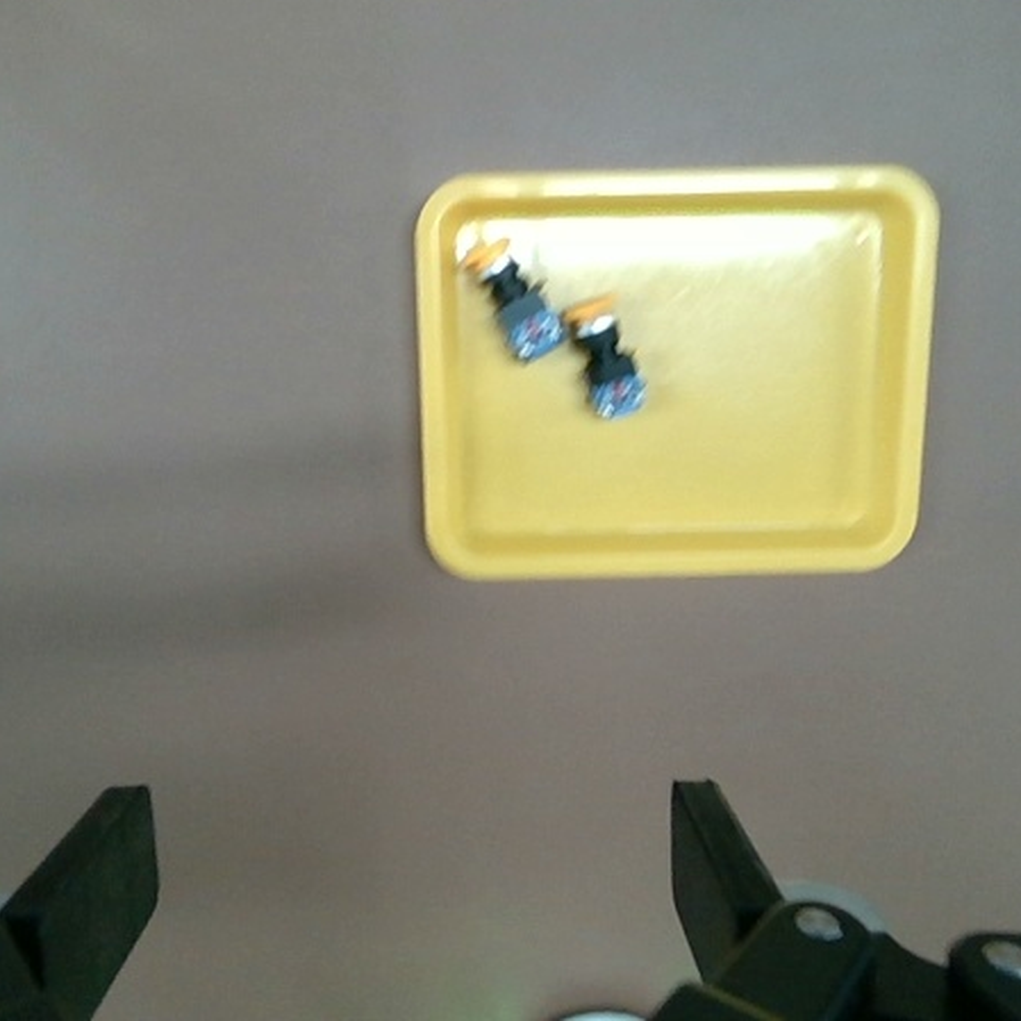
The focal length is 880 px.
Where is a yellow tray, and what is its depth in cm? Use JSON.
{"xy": [772, 287], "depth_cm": 58.8}
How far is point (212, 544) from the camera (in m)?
0.630
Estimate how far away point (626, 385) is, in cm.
57.4
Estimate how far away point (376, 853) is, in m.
0.671
